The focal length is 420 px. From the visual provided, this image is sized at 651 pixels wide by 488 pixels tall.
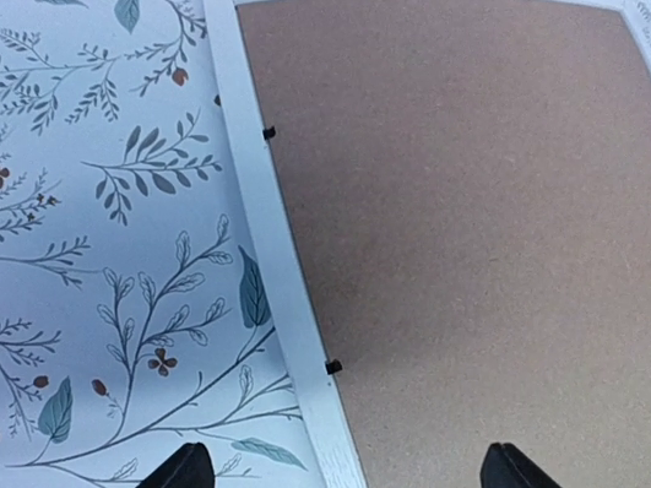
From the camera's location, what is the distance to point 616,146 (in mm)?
221

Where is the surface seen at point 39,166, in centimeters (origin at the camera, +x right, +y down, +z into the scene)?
(-14.0, -3.9, 17.0)

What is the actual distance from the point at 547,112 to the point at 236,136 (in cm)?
17.7

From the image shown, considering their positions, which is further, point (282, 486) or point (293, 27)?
point (293, 27)

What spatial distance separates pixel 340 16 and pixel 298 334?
168mm

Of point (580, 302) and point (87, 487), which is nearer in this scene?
point (87, 487)

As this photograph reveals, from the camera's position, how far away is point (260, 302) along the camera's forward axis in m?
0.179

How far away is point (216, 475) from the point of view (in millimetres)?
163

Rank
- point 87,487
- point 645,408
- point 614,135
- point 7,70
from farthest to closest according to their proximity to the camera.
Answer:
point 614,135
point 645,408
point 7,70
point 87,487

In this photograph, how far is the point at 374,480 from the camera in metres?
0.170

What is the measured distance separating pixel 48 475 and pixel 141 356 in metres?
0.081

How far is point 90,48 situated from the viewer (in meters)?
0.183

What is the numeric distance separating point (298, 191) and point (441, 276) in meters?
0.076

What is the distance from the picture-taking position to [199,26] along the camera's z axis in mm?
195

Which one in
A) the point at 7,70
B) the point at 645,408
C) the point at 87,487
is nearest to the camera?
the point at 87,487

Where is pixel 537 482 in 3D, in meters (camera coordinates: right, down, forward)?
(0.042, 0.048, 0.067)

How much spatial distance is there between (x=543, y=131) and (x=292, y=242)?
156 mm

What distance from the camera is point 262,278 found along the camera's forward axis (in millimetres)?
173

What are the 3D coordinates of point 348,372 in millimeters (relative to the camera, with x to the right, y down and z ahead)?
(10, 54, 171)

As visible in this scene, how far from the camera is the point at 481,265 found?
191 millimetres

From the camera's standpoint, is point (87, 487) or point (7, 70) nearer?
point (87, 487)

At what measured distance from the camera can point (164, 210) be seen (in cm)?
17.8

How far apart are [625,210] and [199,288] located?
0.248 m
